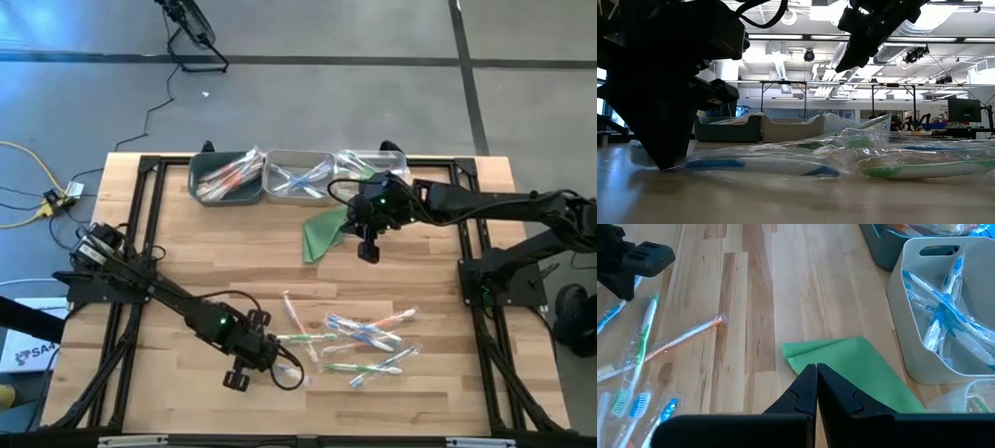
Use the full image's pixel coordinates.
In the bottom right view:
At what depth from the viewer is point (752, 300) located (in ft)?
1.067

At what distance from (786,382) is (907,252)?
253mm

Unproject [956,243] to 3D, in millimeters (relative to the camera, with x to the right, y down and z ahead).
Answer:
(226, -132, 286)

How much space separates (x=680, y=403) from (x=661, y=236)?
327 millimetres

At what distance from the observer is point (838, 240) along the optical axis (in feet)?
1.267

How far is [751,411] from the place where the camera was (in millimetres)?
255

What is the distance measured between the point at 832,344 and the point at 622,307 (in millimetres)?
333

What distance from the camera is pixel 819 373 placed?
0.294 ft

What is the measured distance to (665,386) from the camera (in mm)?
265

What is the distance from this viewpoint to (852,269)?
1.172ft

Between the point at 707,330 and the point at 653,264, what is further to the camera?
the point at 707,330

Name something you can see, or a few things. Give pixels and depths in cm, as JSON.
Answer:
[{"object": "orange toothbrush", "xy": [683, 337], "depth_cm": 29.1}, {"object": "folded green cloth triangle", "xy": [858, 370], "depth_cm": 26.4}]

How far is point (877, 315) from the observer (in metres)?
0.319

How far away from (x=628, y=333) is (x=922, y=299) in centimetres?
43.8

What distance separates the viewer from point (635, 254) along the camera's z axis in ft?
0.825

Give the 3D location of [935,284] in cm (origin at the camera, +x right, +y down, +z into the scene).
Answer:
(22.3, -8.5, 32.9)

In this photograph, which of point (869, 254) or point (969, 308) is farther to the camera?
point (869, 254)

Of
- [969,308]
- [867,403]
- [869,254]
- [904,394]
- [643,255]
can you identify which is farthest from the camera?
[869,254]
